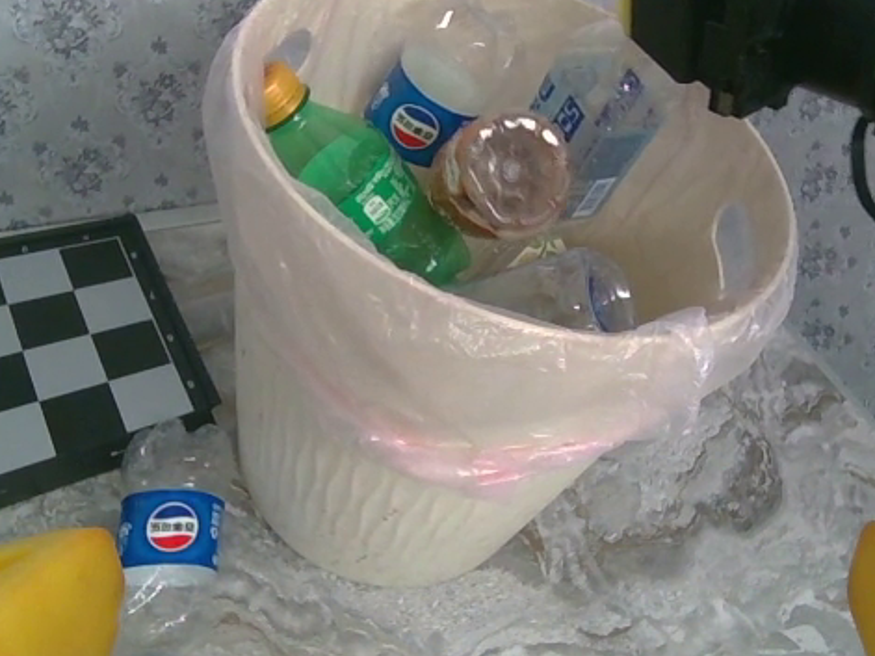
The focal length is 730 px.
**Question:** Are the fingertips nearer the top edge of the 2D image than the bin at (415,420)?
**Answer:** no

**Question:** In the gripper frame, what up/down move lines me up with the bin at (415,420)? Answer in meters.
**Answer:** down by 0.094

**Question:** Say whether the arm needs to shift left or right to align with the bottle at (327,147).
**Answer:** left

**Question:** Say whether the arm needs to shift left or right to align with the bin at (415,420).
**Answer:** left

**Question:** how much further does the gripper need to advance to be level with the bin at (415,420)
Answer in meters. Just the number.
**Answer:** 0.164

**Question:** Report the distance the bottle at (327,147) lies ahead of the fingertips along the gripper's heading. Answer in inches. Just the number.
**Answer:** 10.9

